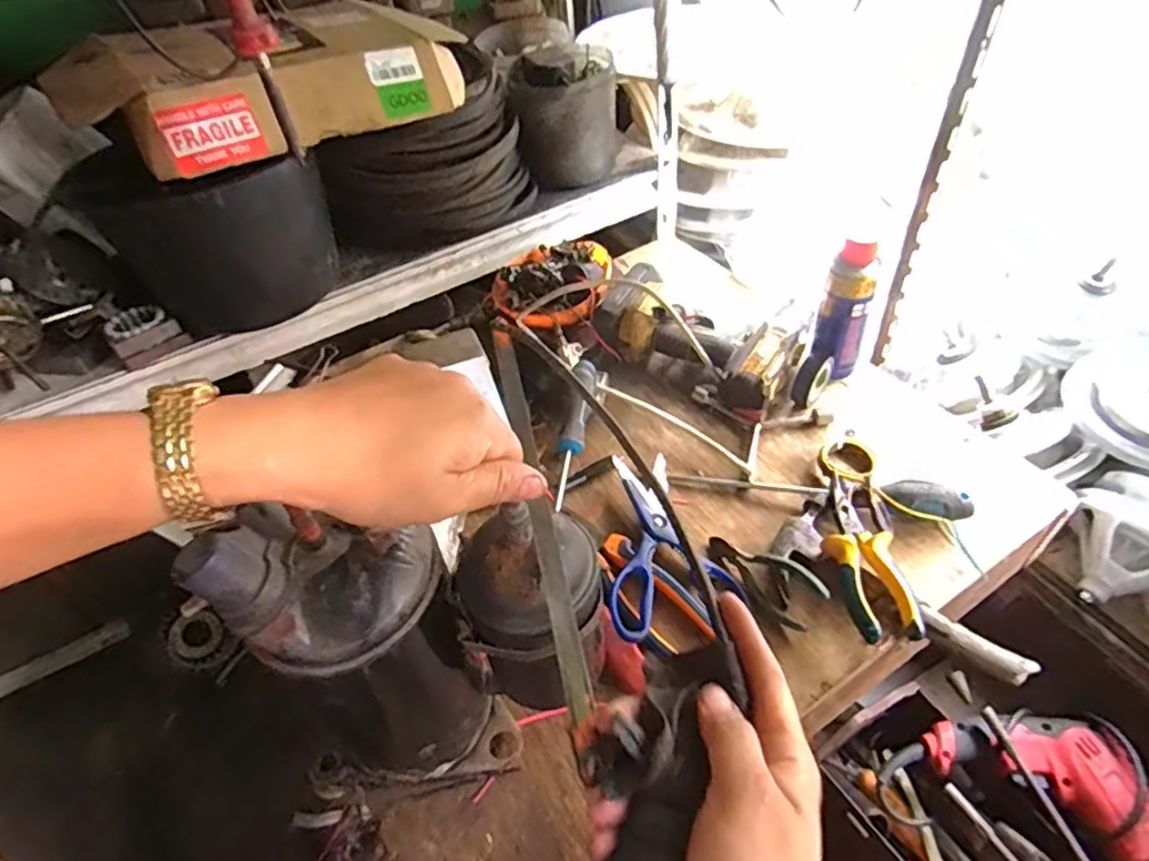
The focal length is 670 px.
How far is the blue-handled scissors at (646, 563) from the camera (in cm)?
61.1
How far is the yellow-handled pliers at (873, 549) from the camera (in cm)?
56.2
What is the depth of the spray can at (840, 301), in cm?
69.5
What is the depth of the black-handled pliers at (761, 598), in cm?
57.9
